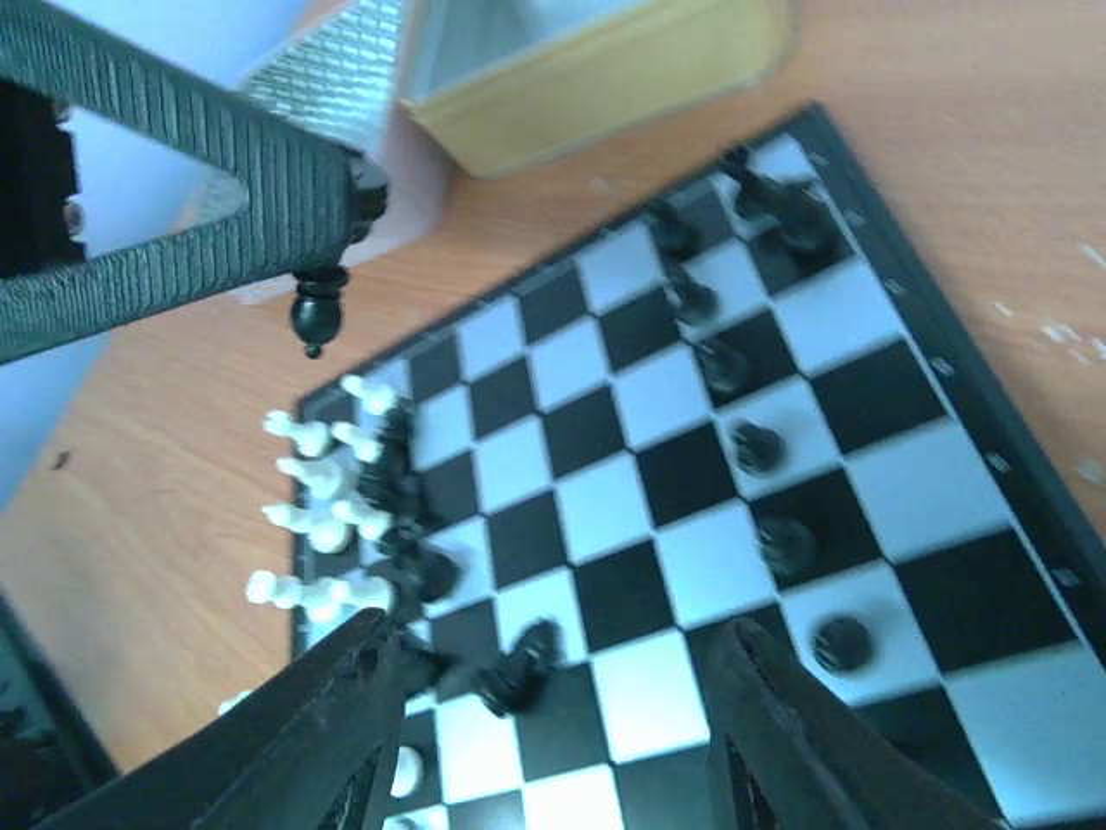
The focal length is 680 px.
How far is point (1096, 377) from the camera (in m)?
0.19
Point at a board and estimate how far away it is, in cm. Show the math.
Location: (597, 509)
Edges: (417, 469), (1050, 466)
Span in pixels = sqrt((1050 - 417)^2 + (469 - 466)^2) = 633 px
Real span ≈ 21.9 cm
Distance = focal length * real span / span in pixels = 680 * 21.9 / 633 = 23.5 cm
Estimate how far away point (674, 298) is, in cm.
24.6
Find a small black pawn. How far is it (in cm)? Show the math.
Location: (842, 647)
Edges: (813, 644), (873, 644)
Span in pixels = 873 - 813 = 60 px
Real span ≈ 1.5 cm
Distance = focal length * real span / span in pixels = 680 * 1.5 / 60 = 17.0 cm
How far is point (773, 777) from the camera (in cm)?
6.8
